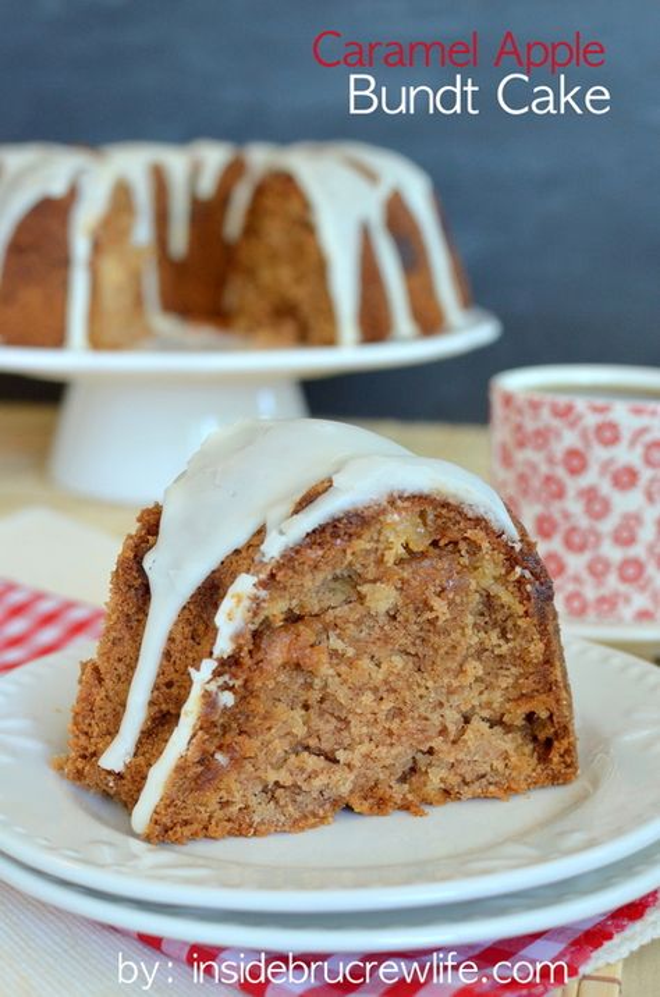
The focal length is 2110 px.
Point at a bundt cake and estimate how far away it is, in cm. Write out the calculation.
Location: (320, 641)
Edge pixels: (82, 683), (550, 603)
Span in pixels = sqrt((550 - 82)**2 + (683 - 603)**2) = 475 px
Real span ~ 9.8 cm
Distance from the camera = focal length * real span / span in pixels = 2110 * 9.8 / 475 = 43.5 cm
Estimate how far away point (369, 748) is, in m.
0.444
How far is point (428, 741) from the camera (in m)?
0.448
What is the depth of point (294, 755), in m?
0.438
